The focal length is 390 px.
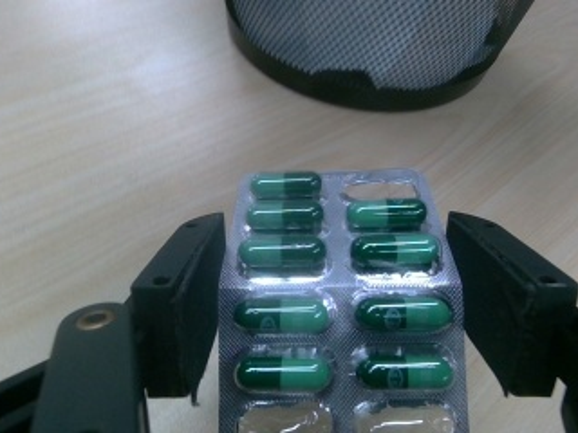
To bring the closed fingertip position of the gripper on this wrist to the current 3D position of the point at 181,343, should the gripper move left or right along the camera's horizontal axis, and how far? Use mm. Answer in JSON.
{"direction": "left", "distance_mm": 31}

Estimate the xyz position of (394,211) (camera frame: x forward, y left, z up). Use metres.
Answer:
(0.094, -0.026, 0.001)

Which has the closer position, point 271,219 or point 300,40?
point 271,219

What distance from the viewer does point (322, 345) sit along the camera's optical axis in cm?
8.3

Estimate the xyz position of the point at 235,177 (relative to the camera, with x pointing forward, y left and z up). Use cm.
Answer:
(19.5, 2.6, 1.9)

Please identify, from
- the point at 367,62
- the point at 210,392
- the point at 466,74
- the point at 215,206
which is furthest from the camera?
the point at 466,74

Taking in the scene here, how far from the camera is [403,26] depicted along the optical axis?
18.9 centimetres

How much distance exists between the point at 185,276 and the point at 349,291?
1.35 inches

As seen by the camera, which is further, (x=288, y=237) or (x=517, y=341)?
(x=288, y=237)

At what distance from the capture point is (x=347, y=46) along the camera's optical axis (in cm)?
20.1

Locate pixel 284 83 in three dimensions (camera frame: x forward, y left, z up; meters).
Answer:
(0.236, 0.003, 0.080)

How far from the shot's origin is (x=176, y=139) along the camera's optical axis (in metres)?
0.206

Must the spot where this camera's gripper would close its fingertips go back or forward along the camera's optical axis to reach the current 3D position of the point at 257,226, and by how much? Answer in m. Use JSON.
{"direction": "back", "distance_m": 0.018}

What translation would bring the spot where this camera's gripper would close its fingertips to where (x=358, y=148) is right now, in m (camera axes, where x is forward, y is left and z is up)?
(0.101, -0.026, 0.045)

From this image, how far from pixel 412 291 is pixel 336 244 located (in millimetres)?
20

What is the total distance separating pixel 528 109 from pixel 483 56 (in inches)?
2.14

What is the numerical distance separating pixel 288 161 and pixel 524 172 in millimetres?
134

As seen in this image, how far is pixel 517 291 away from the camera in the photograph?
70 mm

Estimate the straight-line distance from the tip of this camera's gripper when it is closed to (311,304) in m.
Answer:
0.034

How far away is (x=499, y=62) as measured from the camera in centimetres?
27.8

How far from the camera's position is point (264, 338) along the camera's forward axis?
0.083 meters

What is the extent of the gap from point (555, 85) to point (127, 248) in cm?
29.5

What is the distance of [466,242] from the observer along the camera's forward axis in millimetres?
89

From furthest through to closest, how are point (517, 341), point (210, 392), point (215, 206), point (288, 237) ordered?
point (215, 206) > point (210, 392) > point (288, 237) > point (517, 341)

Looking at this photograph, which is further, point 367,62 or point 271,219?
point 367,62

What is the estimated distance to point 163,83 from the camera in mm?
230

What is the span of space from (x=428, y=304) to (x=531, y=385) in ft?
0.075
